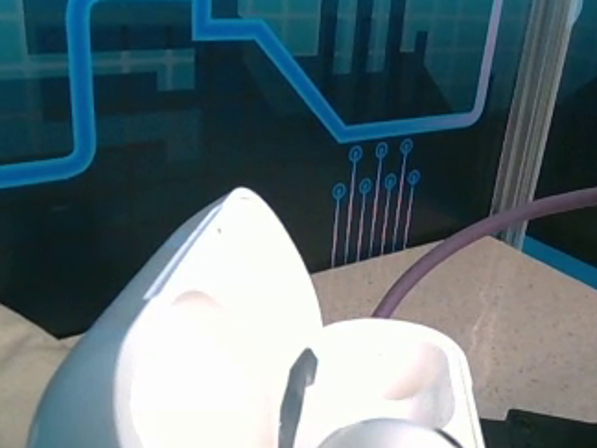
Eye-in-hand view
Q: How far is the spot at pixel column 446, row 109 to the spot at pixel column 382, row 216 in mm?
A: 143 millimeters
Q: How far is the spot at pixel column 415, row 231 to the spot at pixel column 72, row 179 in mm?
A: 421 millimeters
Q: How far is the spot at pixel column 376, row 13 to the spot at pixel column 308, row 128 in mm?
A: 131 millimeters
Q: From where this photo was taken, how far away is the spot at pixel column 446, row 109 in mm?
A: 820 millimeters
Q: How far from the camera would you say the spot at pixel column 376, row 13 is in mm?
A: 713 millimeters
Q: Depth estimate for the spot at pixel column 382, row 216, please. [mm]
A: 821 millimeters
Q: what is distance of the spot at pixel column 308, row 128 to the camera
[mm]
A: 714 millimeters
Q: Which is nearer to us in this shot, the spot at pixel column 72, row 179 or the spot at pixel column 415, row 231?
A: The spot at pixel column 72, row 179
